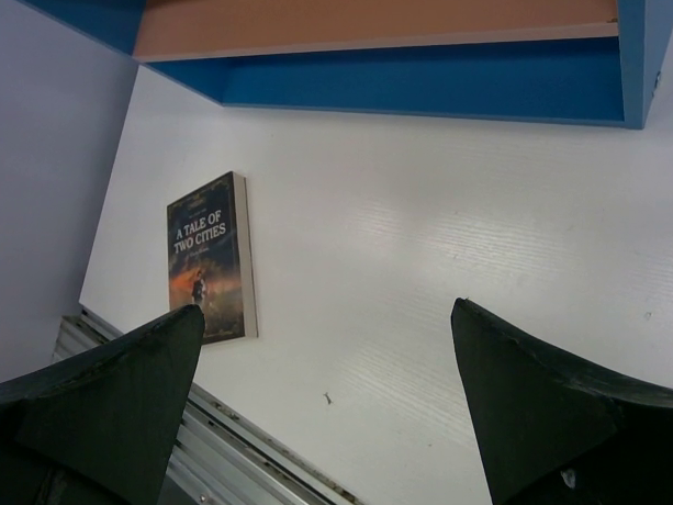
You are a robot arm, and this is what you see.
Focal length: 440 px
depth of the spot at pixel x=283, y=296: 49.5 centimeters
measured depth of the spot at pixel x=526, y=13: 23.5 centimeters
viewer distance to the spot at pixel x=171, y=285: 59.1 centimeters
which farther the spot at pixel x=570, y=15 vs the spot at pixel x=365, y=397: The spot at pixel x=365, y=397
estimated depth of the spot at pixel x=192, y=261: 56.8 centimeters
